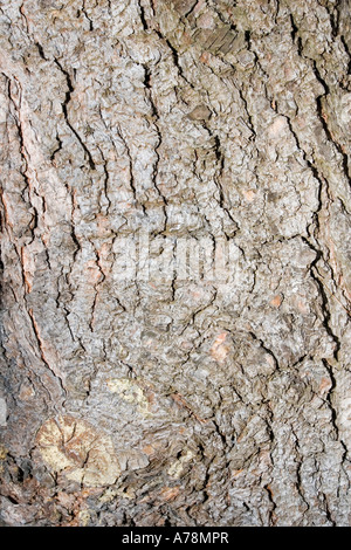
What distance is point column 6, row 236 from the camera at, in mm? 535 mm
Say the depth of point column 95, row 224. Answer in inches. 20.2 in
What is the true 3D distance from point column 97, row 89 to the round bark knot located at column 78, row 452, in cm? 27.3 cm
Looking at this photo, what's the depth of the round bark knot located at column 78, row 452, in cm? 54.1 cm
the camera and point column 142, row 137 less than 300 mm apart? No
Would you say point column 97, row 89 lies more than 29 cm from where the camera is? Yes
